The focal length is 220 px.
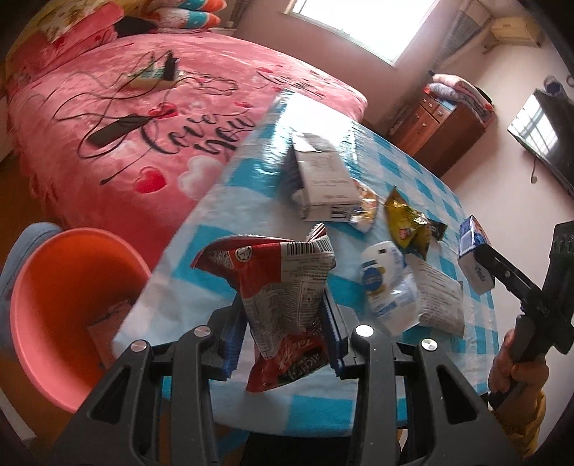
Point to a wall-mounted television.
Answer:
(545, 136)

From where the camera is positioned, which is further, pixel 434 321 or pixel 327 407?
pixel 434 321

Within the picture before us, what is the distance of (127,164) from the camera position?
0.917 feet

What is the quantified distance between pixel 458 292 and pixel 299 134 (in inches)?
12.45

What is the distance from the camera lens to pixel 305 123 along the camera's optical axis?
36.5cm

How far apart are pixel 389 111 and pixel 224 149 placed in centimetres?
254.4

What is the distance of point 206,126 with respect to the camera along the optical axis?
41.7 cm

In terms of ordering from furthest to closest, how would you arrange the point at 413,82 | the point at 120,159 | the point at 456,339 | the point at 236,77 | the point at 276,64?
1. the point at 413,82
2. the point at 276,64
3. the point at 236,77
4. the point at 120,159
5. the point at 456,339

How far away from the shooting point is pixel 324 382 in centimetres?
14.2

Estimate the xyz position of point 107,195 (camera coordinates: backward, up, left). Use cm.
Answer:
(-25.0, 5.8, 26.7)

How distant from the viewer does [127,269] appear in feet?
0.751

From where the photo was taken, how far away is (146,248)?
0.258 metres

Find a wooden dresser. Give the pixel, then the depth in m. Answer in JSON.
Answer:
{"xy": [441, 122], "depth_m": 1.129}

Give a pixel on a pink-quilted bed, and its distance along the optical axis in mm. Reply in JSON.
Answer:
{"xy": [151, 118], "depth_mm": 377}

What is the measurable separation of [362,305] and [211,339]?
0.162 meters

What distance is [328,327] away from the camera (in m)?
0.088

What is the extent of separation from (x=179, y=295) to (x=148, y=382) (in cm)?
9.5

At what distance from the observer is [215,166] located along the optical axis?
1.155ft

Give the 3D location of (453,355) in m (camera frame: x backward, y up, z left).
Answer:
(-0.203, -0.170, -0.239)

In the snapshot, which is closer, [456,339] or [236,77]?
[456,339]
